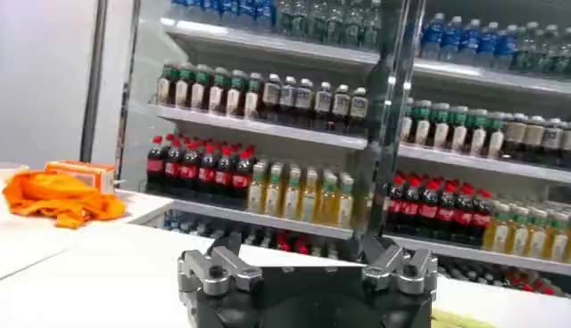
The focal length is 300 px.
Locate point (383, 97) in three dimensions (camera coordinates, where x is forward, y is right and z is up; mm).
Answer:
(1064, 351, 254)

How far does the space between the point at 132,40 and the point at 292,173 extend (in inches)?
31.63

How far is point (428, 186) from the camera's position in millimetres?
1174

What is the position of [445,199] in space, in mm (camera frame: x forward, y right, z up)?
(1162, 632, -125)

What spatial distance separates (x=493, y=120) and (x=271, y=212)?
0.956 metres

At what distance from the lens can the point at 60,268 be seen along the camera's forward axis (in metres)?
0.438

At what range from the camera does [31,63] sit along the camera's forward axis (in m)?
1.806

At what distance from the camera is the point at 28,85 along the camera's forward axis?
1816 millimetres

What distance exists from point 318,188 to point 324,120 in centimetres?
27.9

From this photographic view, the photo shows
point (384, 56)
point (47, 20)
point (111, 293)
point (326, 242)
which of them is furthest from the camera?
point (47, 20)

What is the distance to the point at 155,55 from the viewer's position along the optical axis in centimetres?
136.2

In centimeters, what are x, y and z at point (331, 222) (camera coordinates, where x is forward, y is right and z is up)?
(117.5, 18.0, -21.8)

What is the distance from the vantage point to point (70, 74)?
71.55 inches

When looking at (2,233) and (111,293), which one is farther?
(2,233)

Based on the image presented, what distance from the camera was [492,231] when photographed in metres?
1.155

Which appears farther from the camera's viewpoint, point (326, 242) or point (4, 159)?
point (4, 159)

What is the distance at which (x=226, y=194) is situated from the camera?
119.0 cm

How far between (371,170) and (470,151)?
0.452m

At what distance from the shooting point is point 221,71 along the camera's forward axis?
1.196m

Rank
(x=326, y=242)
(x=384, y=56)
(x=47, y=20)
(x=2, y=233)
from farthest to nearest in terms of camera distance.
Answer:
(x=47, y=20) → (x=326, y=242) → (x=384, y=56) → (x=2, y=233)

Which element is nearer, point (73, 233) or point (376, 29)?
point (73, 233)

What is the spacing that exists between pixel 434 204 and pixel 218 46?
112.6cm

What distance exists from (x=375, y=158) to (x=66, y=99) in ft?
6.254
